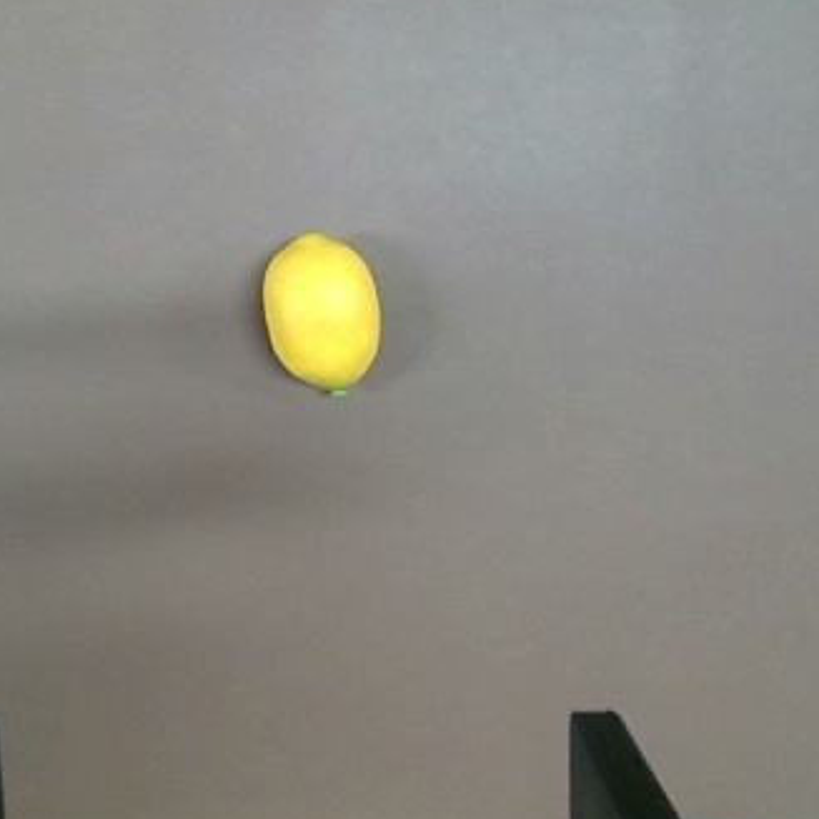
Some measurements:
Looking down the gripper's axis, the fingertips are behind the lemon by 34.9 centimetres.
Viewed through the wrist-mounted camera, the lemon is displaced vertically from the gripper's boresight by 6.0 centimetres up.
